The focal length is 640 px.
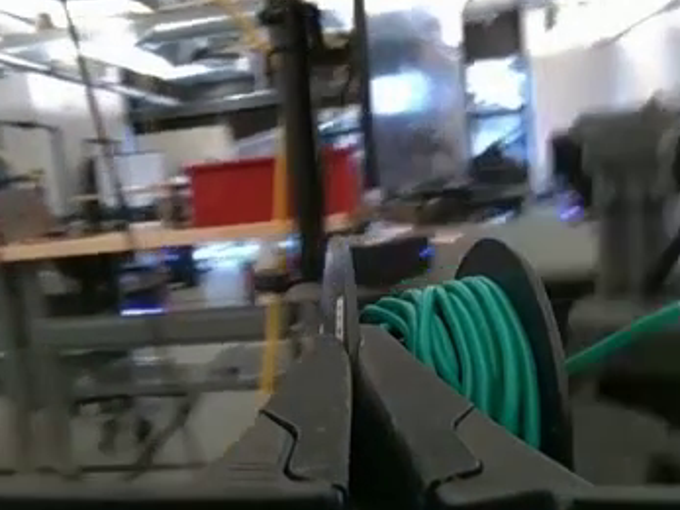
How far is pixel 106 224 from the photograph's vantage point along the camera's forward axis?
7.448 ft

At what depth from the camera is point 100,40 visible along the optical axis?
16.278 feet

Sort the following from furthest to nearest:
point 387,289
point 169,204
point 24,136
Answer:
point 24,136, point 169,204, point 387,289

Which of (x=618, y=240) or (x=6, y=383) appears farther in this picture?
(x=6, y=383)

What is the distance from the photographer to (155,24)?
5.164 m

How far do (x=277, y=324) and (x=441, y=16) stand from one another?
0.601 m

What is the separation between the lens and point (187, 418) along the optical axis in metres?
3.015

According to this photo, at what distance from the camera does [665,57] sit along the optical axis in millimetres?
4950

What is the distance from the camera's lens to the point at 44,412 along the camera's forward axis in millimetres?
2324

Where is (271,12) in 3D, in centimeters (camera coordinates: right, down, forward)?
(-9.7, -33.5, 87.2)

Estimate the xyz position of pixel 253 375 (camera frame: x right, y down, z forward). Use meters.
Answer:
(-0.304, 0.418, 2.192)

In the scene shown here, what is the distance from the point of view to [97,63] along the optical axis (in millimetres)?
4963

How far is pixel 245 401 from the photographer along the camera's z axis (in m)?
3.183

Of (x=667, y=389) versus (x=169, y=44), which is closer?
(x=667, y=389)

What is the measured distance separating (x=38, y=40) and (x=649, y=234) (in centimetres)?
541.2

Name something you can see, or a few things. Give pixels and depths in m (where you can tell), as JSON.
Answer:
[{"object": "thin dark strand", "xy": [365, 112]}, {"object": "wound coil", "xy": [461, 354], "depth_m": 0.114}]

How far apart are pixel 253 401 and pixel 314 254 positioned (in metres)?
2.428

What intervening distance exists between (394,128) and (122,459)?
7.545ft
